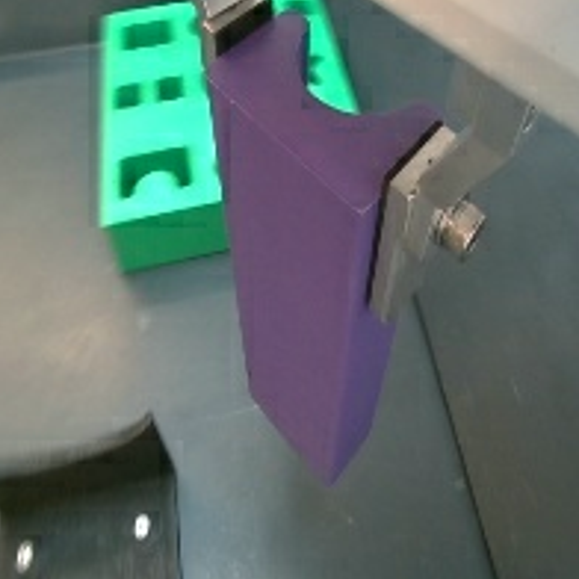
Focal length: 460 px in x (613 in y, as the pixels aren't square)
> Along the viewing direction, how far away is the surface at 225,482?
~33 cm
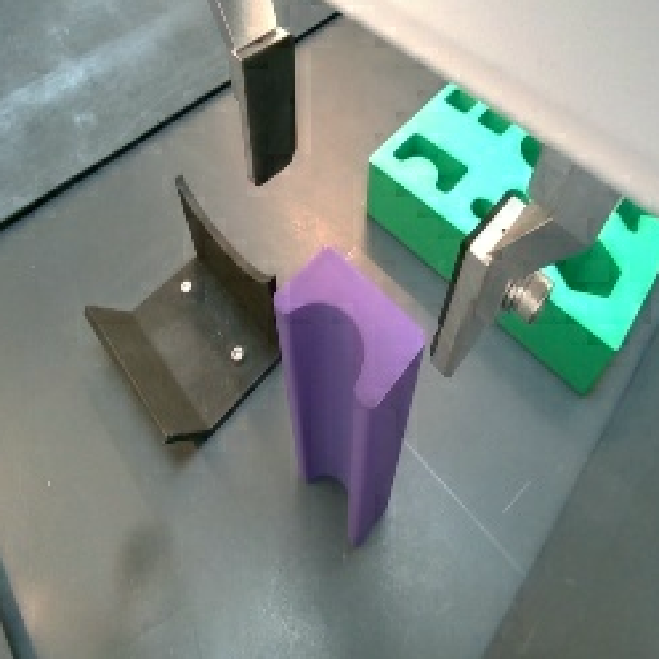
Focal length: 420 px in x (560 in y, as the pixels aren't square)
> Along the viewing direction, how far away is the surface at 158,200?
~43 cm
